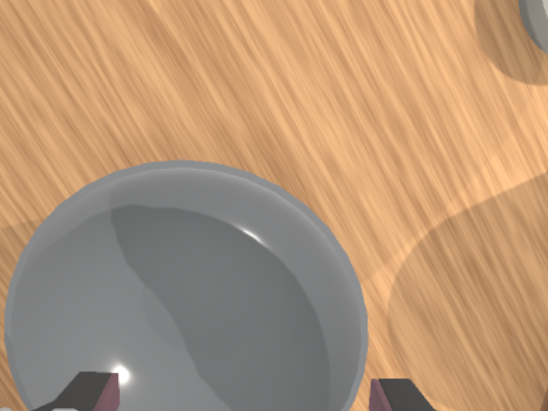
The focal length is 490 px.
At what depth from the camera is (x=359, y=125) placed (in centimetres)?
24.9

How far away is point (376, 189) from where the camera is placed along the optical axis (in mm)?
254

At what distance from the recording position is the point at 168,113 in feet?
0.799

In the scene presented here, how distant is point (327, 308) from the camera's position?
0.232m

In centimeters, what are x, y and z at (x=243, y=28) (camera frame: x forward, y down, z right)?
(23.9, -8.4, -1.5)

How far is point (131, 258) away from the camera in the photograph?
0.813 feet

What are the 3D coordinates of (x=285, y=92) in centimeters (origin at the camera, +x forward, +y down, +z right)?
(24.5, -5.5, 0.5)

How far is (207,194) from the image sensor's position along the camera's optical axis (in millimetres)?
229

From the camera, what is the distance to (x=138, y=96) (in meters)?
0.242

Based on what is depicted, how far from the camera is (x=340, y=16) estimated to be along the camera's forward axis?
0.241m

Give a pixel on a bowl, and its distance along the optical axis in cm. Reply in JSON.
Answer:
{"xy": [192, 311], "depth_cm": 25.6}
